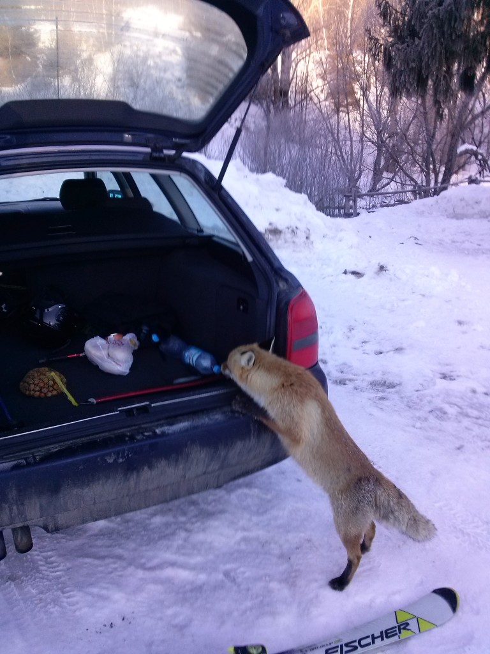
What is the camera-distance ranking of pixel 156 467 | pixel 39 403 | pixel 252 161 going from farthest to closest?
pixel 252 161, pixel 39 403, pixel 156 467

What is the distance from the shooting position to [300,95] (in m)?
17.2

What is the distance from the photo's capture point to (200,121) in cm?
290

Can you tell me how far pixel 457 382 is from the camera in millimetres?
4293

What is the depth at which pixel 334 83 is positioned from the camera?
62.4ft

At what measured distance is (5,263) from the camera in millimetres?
3705

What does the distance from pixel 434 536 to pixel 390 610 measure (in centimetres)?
37

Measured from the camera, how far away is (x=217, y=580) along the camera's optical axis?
95.2 inches

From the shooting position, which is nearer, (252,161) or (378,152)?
(252,161)

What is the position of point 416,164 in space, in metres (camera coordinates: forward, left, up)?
(19.14, -6.23, 5.91)

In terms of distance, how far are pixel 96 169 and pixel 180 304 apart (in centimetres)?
121

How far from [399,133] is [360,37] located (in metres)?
3.86

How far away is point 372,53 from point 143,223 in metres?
17.2

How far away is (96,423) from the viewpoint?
224cm

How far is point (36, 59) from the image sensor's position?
242 cm

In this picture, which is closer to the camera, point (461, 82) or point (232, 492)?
point (232, 492)

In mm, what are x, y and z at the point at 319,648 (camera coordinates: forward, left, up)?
(2041, -288, -1247)

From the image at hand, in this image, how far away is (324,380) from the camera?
275 cm

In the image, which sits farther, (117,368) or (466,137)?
(466,137)

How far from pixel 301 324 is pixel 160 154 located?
1.15m

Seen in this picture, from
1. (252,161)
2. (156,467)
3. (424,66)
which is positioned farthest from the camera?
(424,66)

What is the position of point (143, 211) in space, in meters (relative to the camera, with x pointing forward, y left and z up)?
(4.07, 0.78, 0.90)

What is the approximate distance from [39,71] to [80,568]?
234 cm
